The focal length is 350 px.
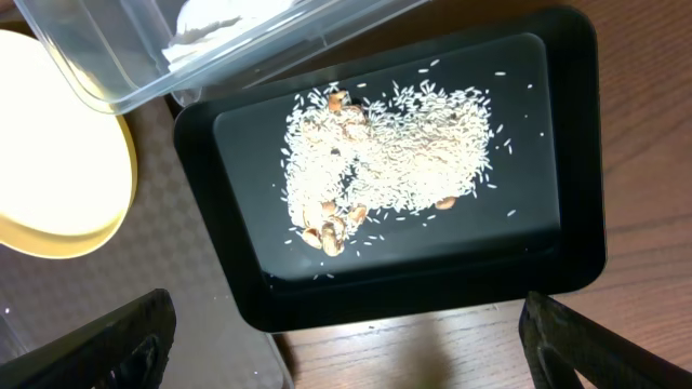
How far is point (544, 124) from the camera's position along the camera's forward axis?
0.813 ft

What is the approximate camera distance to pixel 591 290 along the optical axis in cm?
28.6

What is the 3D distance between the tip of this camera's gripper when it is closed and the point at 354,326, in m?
0.246

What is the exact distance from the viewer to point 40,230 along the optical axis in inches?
12.75

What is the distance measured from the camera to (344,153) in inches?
10.60

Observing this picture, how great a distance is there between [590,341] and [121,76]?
243 mm

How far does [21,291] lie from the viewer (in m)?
0.352

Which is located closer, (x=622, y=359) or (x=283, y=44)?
(x=622, y=359)

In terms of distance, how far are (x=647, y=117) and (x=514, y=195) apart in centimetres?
10.1

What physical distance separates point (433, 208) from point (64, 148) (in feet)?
1.032

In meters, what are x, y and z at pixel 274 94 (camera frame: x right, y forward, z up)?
(-0.051, 0.260, 0.073)

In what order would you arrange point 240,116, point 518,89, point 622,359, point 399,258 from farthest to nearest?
point 399,258, point 240,116, point 518,89, point 622,359

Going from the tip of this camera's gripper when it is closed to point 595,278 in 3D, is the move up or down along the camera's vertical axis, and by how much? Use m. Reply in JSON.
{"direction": "down", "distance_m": 0.023}

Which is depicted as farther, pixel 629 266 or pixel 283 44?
pixel 629 266

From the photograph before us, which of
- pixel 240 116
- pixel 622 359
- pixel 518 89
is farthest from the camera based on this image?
pixel 240 116

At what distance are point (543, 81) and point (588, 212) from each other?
9.5 cm

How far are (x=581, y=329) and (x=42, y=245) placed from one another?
1.331 ft

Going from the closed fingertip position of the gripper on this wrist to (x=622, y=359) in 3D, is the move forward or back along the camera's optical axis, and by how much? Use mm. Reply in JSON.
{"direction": "back", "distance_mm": 32}

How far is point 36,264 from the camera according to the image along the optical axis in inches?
13.36

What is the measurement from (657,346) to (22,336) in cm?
61.4

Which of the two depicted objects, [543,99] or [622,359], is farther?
[543,99]

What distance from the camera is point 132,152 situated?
0.935 ft

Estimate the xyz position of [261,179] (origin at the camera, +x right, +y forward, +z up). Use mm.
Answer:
(-66, 285, 11)

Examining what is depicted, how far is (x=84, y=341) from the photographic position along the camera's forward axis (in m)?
0.066

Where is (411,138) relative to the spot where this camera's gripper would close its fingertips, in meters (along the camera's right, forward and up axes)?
(0.051, 0.165, 0.075)

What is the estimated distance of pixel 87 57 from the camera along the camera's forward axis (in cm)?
18.4

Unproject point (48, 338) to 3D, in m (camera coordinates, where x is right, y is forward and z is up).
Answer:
(-0.313, 0.369, -0.155)
